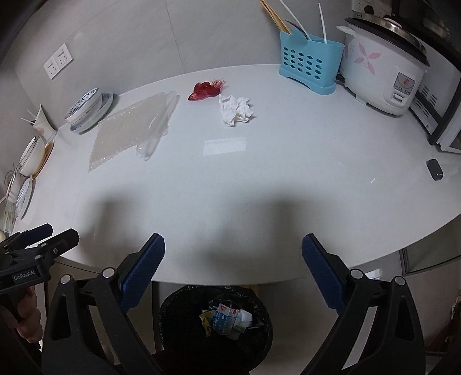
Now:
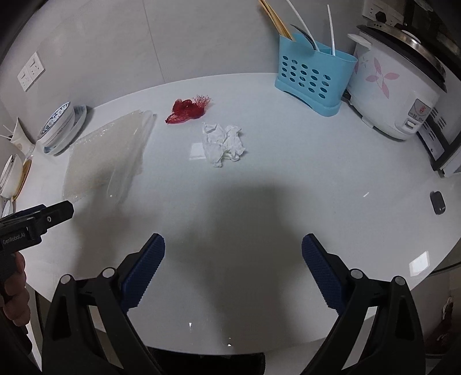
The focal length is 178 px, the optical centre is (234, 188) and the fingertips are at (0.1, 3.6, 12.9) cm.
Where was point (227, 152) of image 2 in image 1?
[238, 115]
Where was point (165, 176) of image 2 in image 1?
[187, 135]
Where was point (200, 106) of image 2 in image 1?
[216, 87]
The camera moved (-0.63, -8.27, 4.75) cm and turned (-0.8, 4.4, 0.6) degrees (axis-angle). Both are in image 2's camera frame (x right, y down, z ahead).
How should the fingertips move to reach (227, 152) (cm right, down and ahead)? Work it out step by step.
In image 1: (238, 115)
Lens distortion: too large to triangulate
Estimated depth ≈ 24.8 cm
Right of the camera = (x − centre x) × depth / focal length = (227 − 234) × 24.8 / 178 = -1.0 cm
Down from the camera = (y − centre y) × depth / focal length = (152 − 188) × 24.8 / 178 = -5.0 cm
From the fingertips = (right, down, depth) − fingertips = (-1.0, -5.0, 24.8) − (0.1, 3.6, 12.9) = (-1.1, -8.6, 11.9) cm
Would closing now pinch that exact spot? no
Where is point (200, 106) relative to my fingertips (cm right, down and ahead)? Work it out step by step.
In image 1: (216, 87)
Lens distortion: too large to triangulate
Estimated depth ≈ 30.4 cm
Right of the camera ≈ -6.5 cm
Down from the camera ≈ -15.3 cm
From the fingertips = (right, down, depth) − fingertips = (-6.5, -15.3, 30.4) − (0.1, 3.6, 12.9) = (-6.6, -18.9, 17.5) cm
Would closing now pinch that exact spot? no
